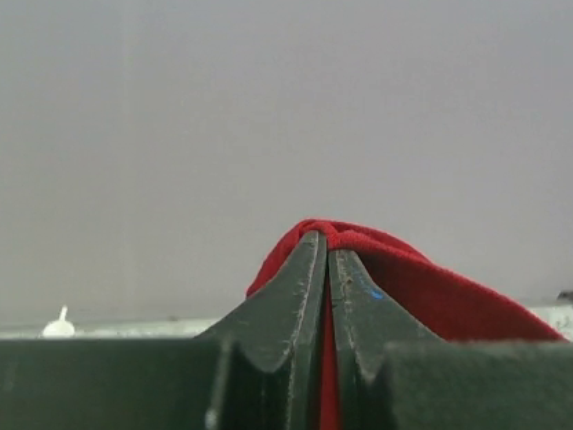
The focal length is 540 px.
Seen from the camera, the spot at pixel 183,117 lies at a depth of 25.0 inches.
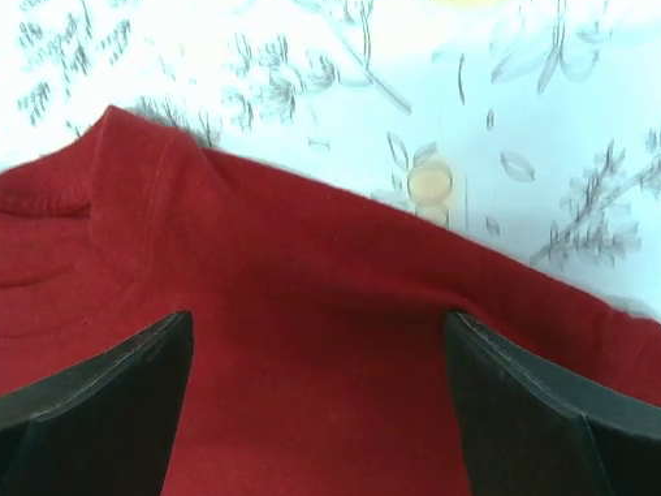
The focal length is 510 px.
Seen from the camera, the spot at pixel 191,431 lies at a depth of 6.9 inches.
